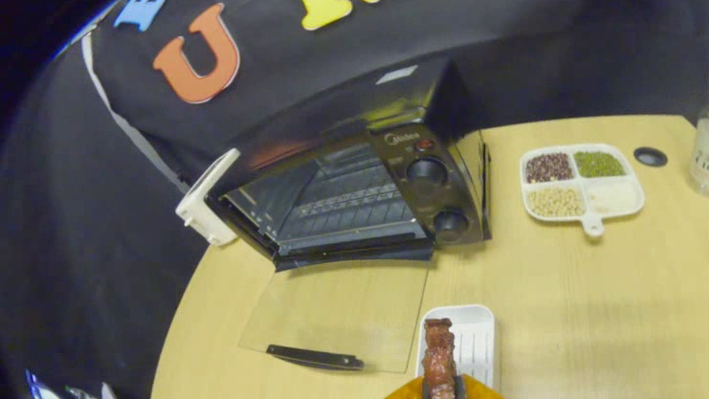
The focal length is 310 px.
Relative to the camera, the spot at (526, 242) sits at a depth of 30.8 cm.
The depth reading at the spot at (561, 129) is 44.5 cm.
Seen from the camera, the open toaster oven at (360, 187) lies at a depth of 49.4 cm.
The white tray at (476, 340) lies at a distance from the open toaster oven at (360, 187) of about 32.5 cm.
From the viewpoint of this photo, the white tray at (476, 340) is 23.4 cm away.
